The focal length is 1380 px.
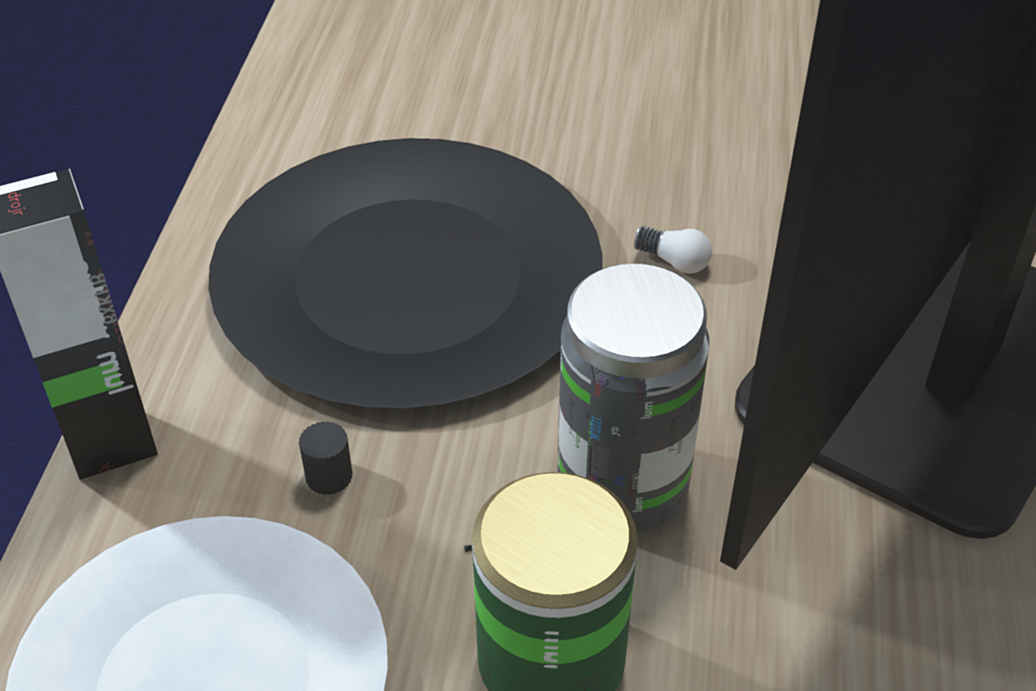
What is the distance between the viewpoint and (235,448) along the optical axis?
2.596 feet

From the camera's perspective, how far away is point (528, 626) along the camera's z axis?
1.994 feet

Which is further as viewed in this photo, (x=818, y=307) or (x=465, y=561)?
(x=465, y=561)

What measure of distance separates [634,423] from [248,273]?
31.3 cm

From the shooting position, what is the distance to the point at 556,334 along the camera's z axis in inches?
32.82

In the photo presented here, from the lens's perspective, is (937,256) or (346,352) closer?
(937,256)

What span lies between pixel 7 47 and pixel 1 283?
57.6 cm

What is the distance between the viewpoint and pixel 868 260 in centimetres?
55.0

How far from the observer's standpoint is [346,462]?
2.493 ft

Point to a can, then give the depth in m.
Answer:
(553,585), 0.596 m

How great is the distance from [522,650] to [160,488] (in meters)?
0.257

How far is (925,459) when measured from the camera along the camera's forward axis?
77.1cm

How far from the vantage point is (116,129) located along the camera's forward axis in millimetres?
2115

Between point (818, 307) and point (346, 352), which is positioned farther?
point (346, 352)

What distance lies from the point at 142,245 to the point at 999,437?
141.5cm

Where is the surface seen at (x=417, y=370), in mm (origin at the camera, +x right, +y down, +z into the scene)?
(-60, 15, 818)

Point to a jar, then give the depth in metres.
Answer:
[633, 387], 0.661 metres

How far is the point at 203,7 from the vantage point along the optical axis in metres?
2.347

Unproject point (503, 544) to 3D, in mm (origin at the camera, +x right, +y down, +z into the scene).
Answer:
(-7, 88, 611)
